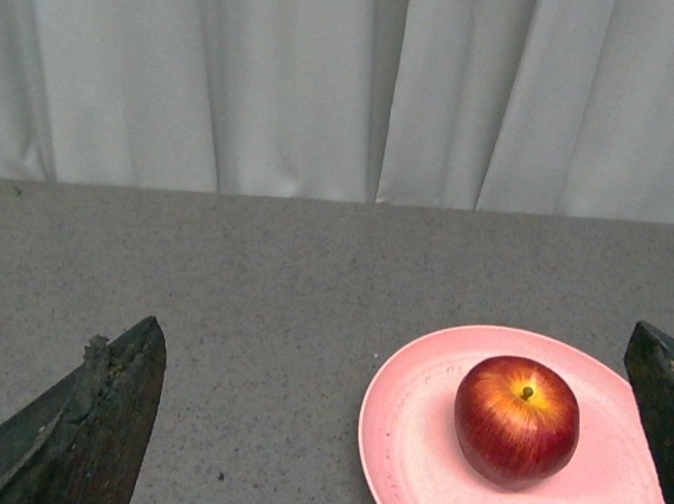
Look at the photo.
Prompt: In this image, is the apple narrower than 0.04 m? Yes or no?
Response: No.

